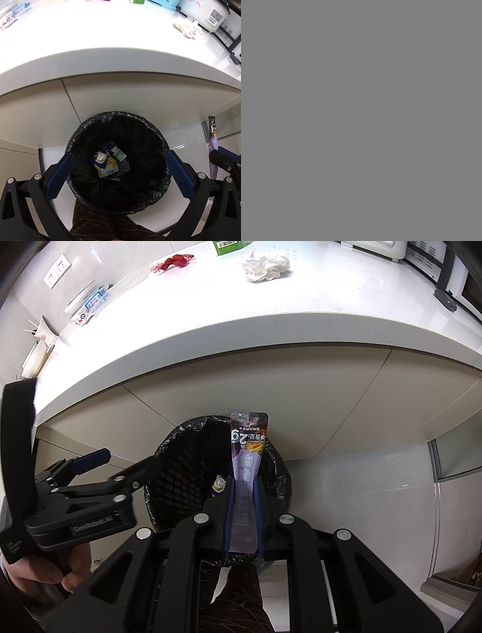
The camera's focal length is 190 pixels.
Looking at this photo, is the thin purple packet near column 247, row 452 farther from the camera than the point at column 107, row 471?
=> No.
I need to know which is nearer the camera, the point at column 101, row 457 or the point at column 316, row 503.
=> The point at column 101, row 457.
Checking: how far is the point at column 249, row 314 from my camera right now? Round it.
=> Approximately 13 cm.
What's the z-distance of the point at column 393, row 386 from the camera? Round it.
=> Approximately 24 cm.
